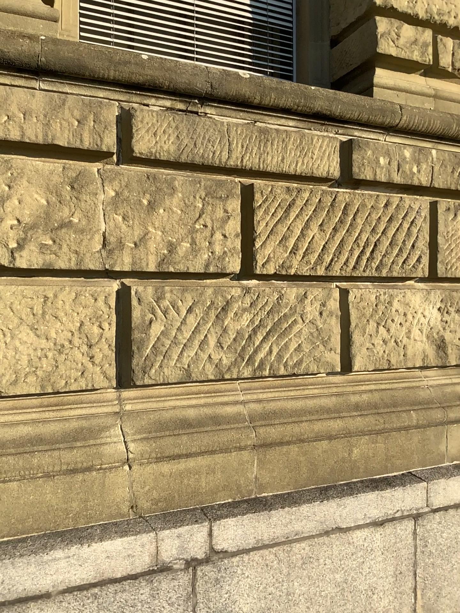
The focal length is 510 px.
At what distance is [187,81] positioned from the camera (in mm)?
2314

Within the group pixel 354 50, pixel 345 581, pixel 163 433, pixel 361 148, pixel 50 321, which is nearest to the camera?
pixel 50 321

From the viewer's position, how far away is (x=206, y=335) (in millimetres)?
2363

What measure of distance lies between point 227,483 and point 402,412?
1.06 metres

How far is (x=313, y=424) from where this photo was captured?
2521 mm

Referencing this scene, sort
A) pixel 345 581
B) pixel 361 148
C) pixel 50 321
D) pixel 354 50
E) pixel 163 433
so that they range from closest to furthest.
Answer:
pixel 50 321 → pixel 163 433 → pixel 345 581 → pixel 361 148 → pixel 354 50

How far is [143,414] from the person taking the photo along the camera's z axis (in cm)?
225

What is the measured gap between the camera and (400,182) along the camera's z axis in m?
2.80

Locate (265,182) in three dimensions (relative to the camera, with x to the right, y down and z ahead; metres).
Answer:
(0.18, -0.57, 2.48)

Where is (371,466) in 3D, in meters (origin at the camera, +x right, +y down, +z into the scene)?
(0.73, 0.86, 2.62)

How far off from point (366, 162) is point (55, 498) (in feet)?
7.18

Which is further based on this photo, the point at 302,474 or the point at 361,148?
the point at 361,148

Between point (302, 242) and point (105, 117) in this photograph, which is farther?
point (302, 242)

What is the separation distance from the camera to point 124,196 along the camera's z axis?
219cm

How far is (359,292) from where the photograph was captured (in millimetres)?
2730

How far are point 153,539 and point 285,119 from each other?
2.01m

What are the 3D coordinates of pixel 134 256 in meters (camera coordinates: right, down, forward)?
(-0.41, -0.19, 2.21)

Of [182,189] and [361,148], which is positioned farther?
[361,148]

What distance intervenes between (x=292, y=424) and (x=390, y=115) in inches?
68.2

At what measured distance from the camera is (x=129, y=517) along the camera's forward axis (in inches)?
82.0

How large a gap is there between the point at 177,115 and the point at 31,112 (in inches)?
24.7

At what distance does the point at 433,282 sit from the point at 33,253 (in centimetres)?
215

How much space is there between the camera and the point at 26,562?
6.03ft
